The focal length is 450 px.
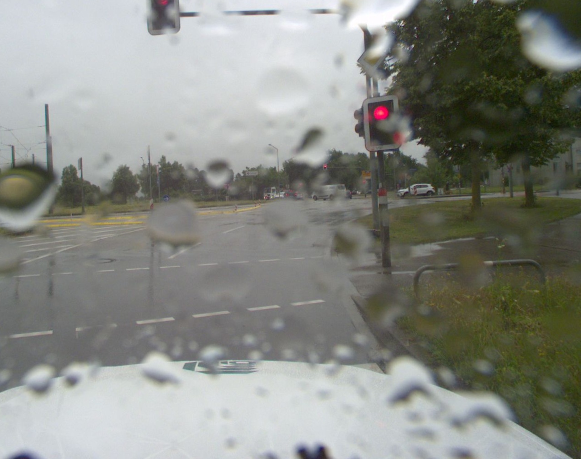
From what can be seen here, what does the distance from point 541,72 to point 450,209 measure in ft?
33.0

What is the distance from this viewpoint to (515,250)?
1031 cm

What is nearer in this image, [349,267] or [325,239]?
[349,267]

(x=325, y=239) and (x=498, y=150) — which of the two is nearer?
(x=325, y=239)

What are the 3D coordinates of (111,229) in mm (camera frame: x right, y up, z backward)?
(-7723, 12, -18081)

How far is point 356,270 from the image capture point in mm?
8744

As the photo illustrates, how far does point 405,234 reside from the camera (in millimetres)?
14053

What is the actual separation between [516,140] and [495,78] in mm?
4836

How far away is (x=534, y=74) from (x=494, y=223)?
5128 mm

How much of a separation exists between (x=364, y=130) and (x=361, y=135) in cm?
21

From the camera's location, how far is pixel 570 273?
254 inches

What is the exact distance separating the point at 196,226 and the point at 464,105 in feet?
36.3

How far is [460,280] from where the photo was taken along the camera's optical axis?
233 inches

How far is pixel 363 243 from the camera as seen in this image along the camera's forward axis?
39.0 ft

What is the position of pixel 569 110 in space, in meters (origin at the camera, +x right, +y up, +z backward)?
(12.87, 5.69, -23.49)

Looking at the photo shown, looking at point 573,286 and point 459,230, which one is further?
point 459,230

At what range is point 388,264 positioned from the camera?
9.01 meters

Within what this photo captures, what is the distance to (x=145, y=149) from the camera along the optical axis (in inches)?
779

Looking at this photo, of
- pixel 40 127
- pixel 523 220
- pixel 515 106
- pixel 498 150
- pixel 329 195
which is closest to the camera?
pixel 515 106

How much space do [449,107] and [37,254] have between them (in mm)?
14017

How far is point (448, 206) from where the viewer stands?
92.6 ft

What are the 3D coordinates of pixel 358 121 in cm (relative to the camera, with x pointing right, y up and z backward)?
(124, 212, -896)

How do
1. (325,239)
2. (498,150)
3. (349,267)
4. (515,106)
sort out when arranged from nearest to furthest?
(349,267) → (325,239) → (515,106) → (498,150)
